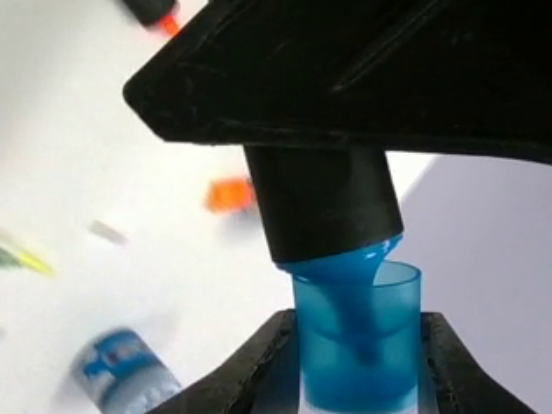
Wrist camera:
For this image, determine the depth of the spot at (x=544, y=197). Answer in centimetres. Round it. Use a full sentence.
Relative to the camera, the spot at (x=544, y=197) sits at a depth of 78 cm.
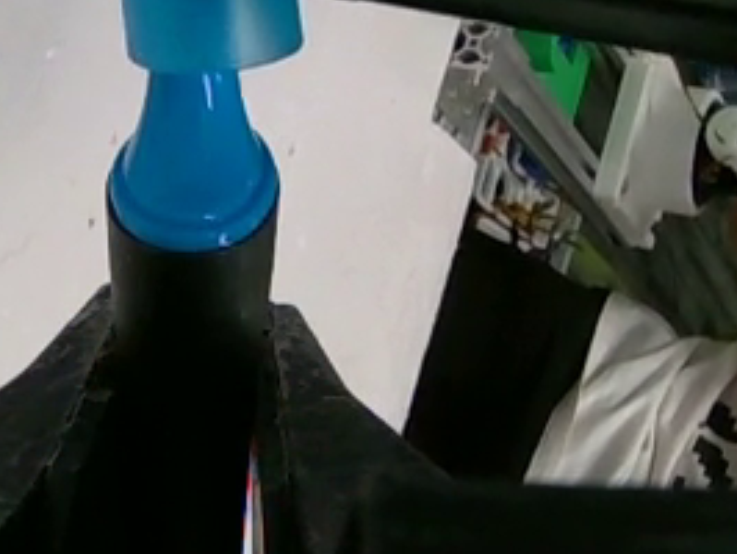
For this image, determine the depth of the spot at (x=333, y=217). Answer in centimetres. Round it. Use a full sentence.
Relative to the camera, the spot at (x=333, y=217) sits at a depth of 62 cm.
